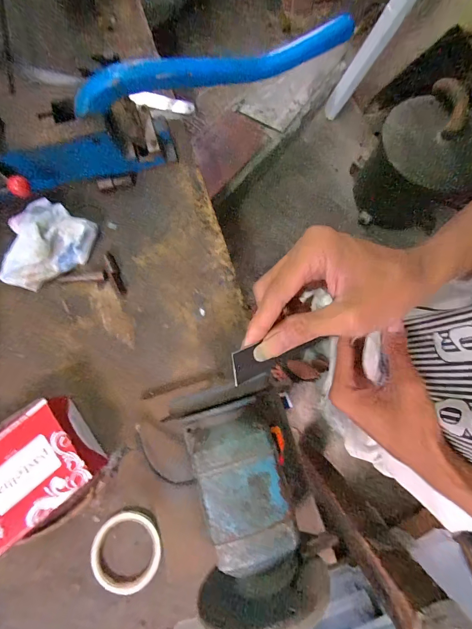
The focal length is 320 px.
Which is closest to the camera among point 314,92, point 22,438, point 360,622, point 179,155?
point 22,438

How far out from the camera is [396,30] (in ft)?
3.856

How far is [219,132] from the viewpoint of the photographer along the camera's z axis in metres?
1.425

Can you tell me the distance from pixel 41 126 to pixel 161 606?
28.22 inches

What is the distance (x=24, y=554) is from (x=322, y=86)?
1.826m

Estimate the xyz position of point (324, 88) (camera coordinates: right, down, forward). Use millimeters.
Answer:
(420, -1088, 1403)

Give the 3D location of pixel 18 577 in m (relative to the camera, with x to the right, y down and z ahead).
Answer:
(-0.303, 0.361, 0.487)

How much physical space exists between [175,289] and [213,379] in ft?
0.538

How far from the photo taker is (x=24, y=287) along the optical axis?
1.745ft

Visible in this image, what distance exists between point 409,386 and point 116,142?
1.853 feet

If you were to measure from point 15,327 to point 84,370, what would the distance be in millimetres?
137

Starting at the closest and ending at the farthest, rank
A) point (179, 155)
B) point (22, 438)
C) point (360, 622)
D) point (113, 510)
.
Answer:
point (22, 438) < point (113, 510) < point (179, 155) < point (360, 622)

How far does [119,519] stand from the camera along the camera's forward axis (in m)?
0.483

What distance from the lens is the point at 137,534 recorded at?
485 millimetres

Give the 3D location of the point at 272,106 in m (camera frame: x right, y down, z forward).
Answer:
(0.179, -1.026, 1.449)

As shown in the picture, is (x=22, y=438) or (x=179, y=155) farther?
(x=179, y=155)

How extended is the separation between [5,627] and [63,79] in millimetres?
917

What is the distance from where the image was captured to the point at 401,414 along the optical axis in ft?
0.903

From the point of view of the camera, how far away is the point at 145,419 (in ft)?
1.628

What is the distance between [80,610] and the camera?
1.556 feet

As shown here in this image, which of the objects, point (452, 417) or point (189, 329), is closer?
point (452, 417)

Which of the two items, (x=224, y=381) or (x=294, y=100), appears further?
(x=294, y=100)

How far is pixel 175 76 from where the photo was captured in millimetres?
453
